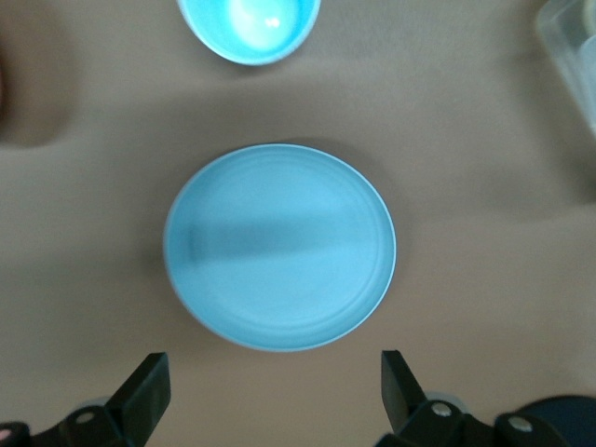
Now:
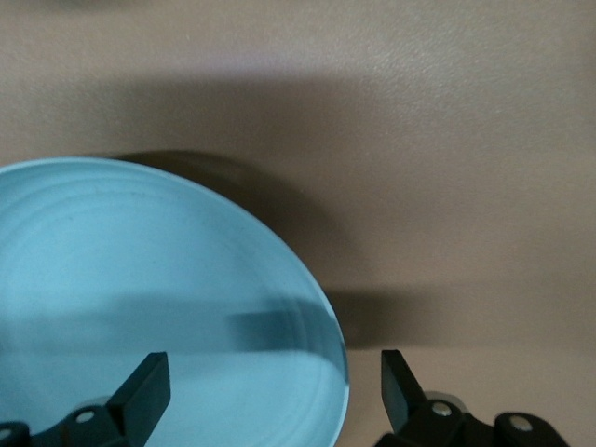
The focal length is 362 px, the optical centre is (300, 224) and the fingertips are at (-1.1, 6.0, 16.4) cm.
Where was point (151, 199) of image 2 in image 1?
[286, 163]
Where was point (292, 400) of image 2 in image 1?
[364, 268]
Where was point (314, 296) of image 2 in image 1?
[374, 203]
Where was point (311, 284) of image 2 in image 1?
[377, 196]
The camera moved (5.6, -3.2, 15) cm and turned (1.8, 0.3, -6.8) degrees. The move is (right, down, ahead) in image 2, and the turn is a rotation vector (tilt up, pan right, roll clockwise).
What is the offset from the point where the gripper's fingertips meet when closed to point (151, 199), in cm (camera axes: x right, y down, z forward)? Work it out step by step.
In image 1: (286, 163)
Lens distortion: small
Without the rotation = (286, 163) rotated by (-1.8, -0.3, 6.8) degrees = (291, 173)
Parallax in x = 291 − 151 = 140 px
Pixels from centre = 291 − 300 = -9 px
Depth = (focal length × move right − pixels from centre × move ahead) ÷ parallax = (362 × 5.6 − (-9) × 15) ÷ 140 = (2027.2 − (-135)) ÷ 140 = 2162.2 ÷ 140 = 15.4 cm
Right of the camera = (x − centre x) × depth ÷ focal length = (151 − 300) × 15.4 ÷ 362 = -6.3 cm
Down from the camera = (y − centre y) × depth ÷ focal length = (199 − 224) × 15.4 ÷ 362 = -1.1 cm
From the fingertips = (right, down, depth) − fingertips = (-6.3, -1.1, 15.4) − (-1.1, 6.0, 16.4) = (-5.2, -7.1, -1.0) cm
If I closed now, would that point be between the fingertips? no
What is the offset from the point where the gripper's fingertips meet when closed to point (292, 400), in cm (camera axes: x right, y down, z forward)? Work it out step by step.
In image 1: (364, 268)
Lens distortion: small
Without the rotation = (364, 268) rotated by (-1.8, -0.3, 6.8) degrees = (356, 287)
Parallax in y = 287 − 400 = -113 px
Pixels from centre = 287 − 224 = 63 px
Depth = (focal length × move down − pixels from centre × move ahead) ÷ parallax = (362 × (-3.2) − 63 × 15) ÷ (-113) = (-1158.4 − 945) ÷ (-113) = -2103.4 ÷ (-113) = 18.6 cm
Right of the camera = (x − centre x) × depth ÷ focal length = (292 − 300) × 18.6 ÷ 362 = -0.4 cm
Down from the camera = (y − centre y) × depth ÷ focal length = (400 − 224) × 18.6 ÷ 362 = 9.0 cm
From the fingertips = (right, down, depth) − fingertips = (-0.4, 9.0, 18.6) − (-1.1, 6.0, 16.4) = (0.7, 3.0, 2.2) cm
If I closed now, would that point be between the fingertips? no
